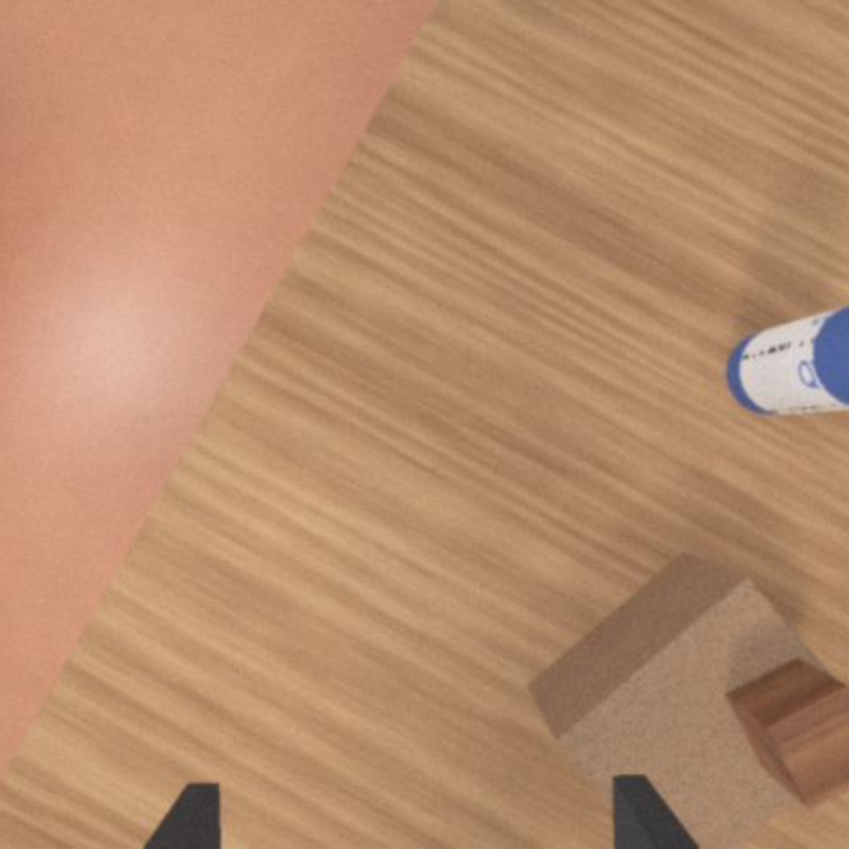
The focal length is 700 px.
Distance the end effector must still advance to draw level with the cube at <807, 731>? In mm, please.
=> 124 millimeters more.
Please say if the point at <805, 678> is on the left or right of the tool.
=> Hmm, right.
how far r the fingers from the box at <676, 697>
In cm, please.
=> 19.6 centimeters from the fingertips.
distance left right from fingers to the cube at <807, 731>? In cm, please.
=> About 14.4 centimeters right.
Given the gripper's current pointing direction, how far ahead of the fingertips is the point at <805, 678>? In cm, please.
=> Close to 14.2 centimeters.
